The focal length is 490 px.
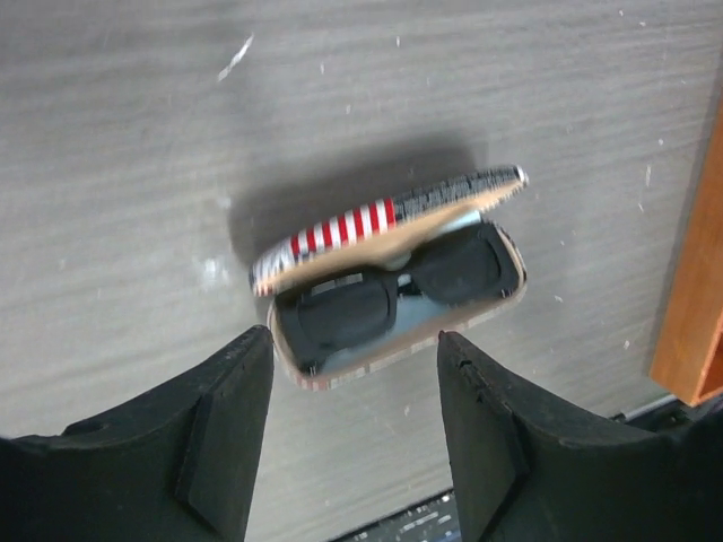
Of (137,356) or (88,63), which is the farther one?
(137,356)

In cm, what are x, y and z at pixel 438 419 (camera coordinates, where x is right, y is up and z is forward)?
(6.3, -12.1, 39.6)

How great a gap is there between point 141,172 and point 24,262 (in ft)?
0.225

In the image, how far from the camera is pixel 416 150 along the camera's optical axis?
0.281 meters

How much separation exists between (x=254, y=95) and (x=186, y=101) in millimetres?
31

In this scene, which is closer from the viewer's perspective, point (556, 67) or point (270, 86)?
point (270, 86)

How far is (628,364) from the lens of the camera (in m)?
0.475

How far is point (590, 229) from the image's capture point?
369mm

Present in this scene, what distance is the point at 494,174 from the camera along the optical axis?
24.8cm

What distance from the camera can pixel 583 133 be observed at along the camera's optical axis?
32.5 cm

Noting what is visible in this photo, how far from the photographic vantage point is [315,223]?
0.275 metres

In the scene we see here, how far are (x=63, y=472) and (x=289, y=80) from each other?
220 mm

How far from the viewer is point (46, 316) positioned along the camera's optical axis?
23.9 centimetres

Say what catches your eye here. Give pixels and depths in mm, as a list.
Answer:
- sunglasses (395,291): 282 mm
- open patterned case (414,340): 283 mm

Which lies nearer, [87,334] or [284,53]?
[284,53]

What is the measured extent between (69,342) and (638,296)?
0.437m

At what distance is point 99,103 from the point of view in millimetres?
209

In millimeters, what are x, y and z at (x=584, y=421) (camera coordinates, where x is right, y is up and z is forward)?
(34, -23, 74)
